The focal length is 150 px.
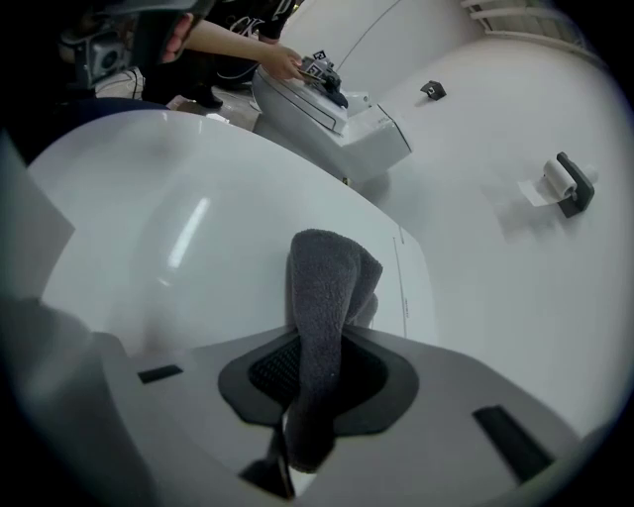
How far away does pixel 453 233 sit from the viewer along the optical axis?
1.385 feet

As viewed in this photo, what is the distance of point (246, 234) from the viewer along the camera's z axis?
10.5 centimetres

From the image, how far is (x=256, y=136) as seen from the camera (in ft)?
0.455

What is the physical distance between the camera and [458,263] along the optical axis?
0.383 meters

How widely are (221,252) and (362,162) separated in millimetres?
672

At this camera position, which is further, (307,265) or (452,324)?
(452,324)

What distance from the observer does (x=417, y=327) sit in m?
0.231

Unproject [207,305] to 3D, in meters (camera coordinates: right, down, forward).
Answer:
(-0.067, 0.031, 0.074)

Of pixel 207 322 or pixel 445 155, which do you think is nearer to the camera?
pixel 207 322

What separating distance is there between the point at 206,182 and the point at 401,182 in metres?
0.844

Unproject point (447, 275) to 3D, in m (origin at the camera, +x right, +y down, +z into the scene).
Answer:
(0.414, 0.075, 0.401)

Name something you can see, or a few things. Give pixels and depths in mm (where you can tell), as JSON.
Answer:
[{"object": "lid", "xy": [167, 229]}, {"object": "cloth", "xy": [322, 296], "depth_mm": 95}]

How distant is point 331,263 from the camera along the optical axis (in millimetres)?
104

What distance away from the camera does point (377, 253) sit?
0.215 metres

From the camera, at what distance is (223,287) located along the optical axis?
0.084 meters

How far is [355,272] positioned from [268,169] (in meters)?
0.129

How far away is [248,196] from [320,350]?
126 millimetres

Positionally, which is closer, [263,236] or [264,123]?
[263,236]
